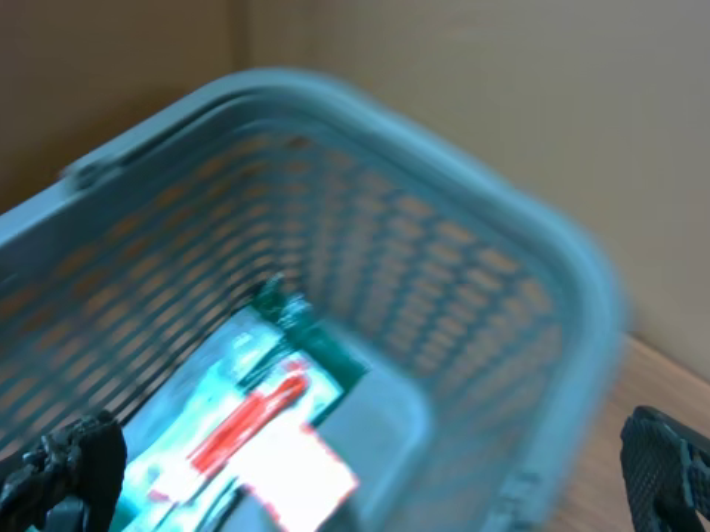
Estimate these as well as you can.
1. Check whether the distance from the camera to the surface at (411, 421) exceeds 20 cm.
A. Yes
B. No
A
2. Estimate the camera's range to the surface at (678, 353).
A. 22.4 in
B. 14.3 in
A
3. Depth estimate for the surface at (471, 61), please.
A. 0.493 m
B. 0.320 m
A
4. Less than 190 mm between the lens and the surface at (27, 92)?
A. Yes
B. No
B
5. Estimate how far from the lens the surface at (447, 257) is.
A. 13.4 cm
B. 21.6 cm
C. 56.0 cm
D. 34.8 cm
D
